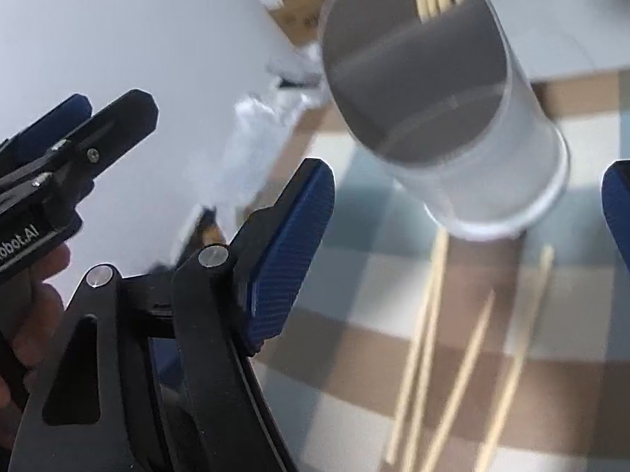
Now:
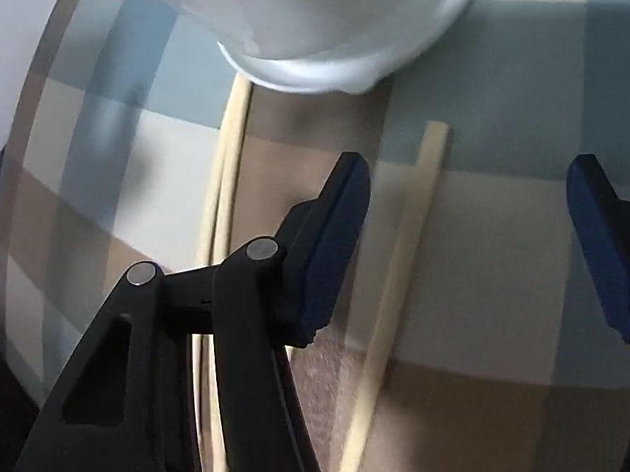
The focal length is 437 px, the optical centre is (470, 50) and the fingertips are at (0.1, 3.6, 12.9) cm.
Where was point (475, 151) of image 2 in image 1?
[567, 257]
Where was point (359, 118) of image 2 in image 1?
[509, 250]
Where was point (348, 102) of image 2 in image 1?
[502, 246]
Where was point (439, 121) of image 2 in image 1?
[550, 246]
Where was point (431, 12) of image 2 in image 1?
[544, 199]
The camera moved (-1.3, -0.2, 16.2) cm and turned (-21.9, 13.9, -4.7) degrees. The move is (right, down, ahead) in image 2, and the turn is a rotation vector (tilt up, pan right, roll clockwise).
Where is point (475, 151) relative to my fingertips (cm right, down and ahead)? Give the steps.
Match in image 1: (567, 257)
Lens distortion: too large to triangulate
Depth by eye ≈ 13.1 cm
Right of the camera = (x - centre x) * depth / focal length = (475 - 470) * 13.1 / 437 = 0.1 cm
Down from the camera = (y - centre y) * depth / focal length = (151 - 50) * 13.1 / 437 = 3.0 cm
Offset = (right, down, depth) - fingertips = (0.1, 3.0, 13.1) - (0.1, 3.6, 12.9) = (0.0, -0.6, 0.2) cm
Would closing now pinch that exact spot? yes
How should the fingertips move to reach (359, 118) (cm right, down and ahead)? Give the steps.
Match in image 1: (509, 250)
Lens distortion: too large to triangulate
Depth by eye ≈ 14.3 cm
Right of the camera ≈ -3.8 cm
Down from the camera ≈ 2.3 cm
Offset = (right, down, depth) - fingertips = (-3.8, 2.3, 14.3) - (0.1, 3.6, 12.9) = (-3.9, -1.3, 1.4) cm
Would closing now pinch that exact spot? no
